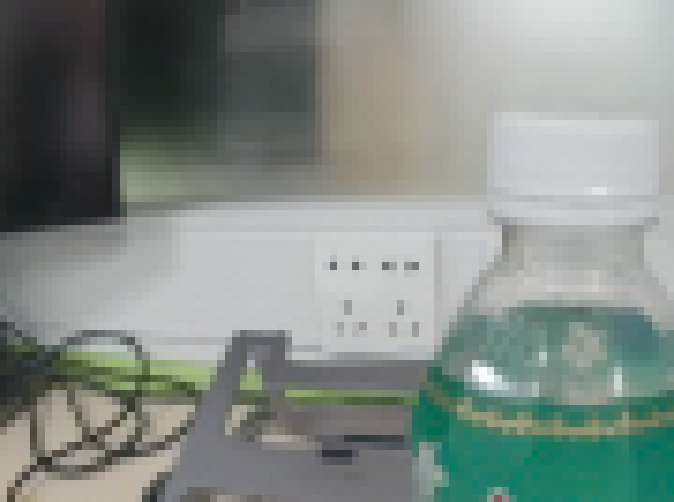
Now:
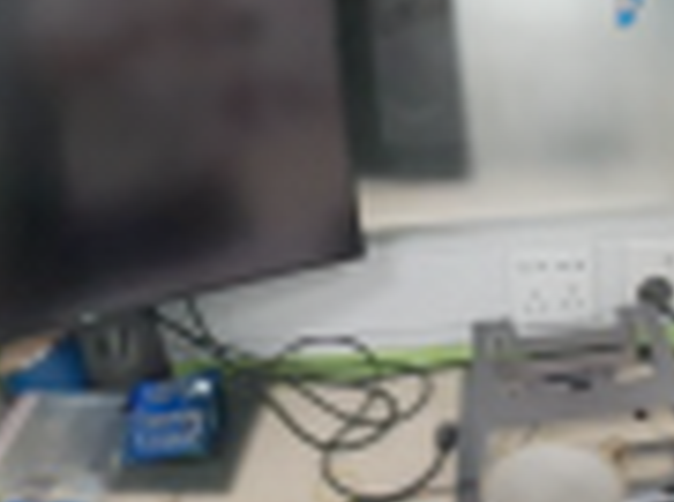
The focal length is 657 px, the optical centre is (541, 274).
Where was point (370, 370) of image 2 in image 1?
[139, 384]
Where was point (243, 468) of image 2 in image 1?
out of view
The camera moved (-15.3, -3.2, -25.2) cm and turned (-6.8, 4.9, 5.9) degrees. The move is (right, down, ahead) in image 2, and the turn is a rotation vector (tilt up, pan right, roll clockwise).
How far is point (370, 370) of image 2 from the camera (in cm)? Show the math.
Same point in image 1: (139, 384)
Lens distortion: too large to triangulate
Estimated depth: about 66.7 cm
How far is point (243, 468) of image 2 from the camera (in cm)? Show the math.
Same point in image 1: out of view, so can't triangulate
Estimated depth: about 54.5 cm
